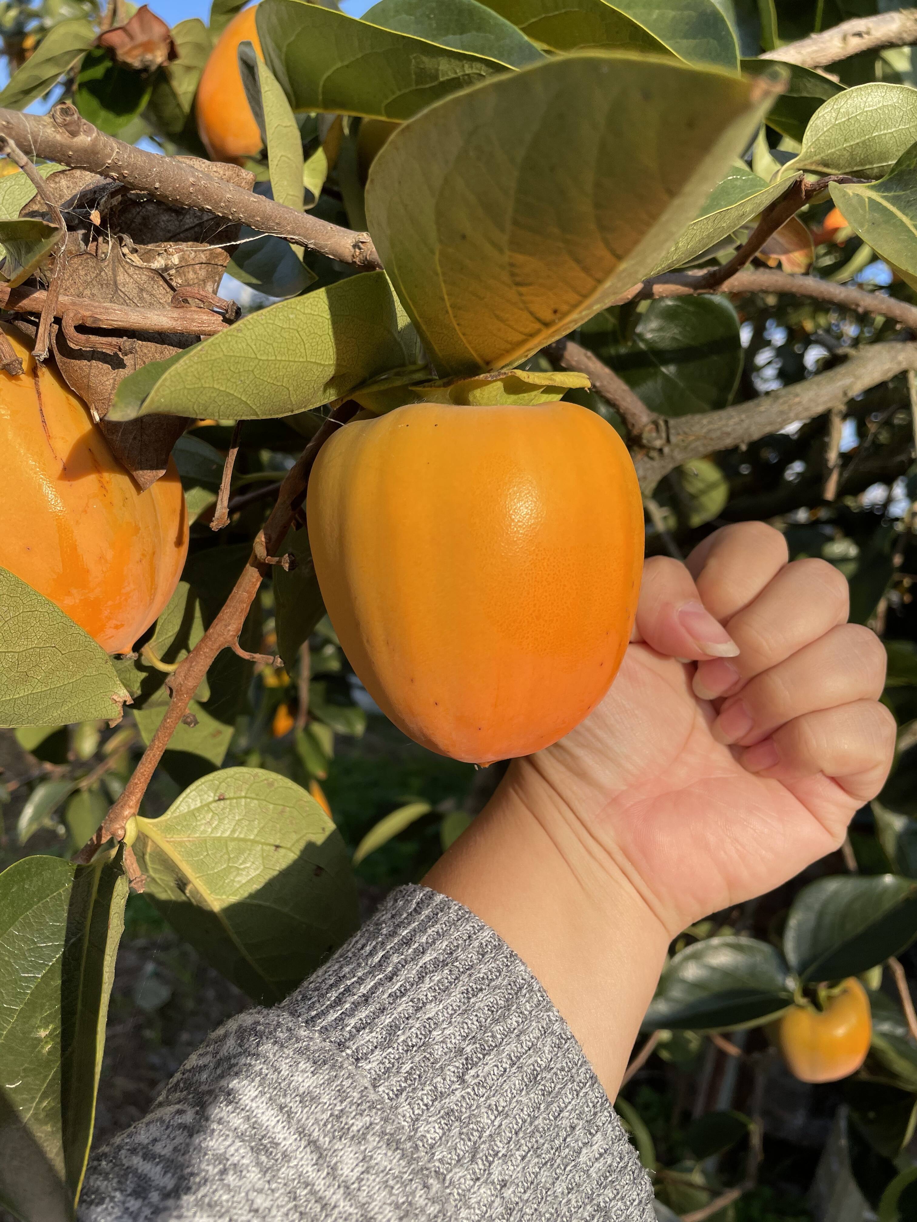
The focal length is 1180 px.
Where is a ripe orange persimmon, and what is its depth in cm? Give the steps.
Pixel: (481, 567)
Endpoints: (437, 403), (525, 753)
Size in the image = √((525 - 437)² + (753 - 403)²) = 361 px
Physical size ≈ 7.6 cm
Distance = focal length × physical size / size in the image = 1180 × 7.6 / 361 = 24.8 cm
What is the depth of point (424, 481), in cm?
24.2
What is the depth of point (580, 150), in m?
0.196
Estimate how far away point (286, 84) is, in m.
0.301
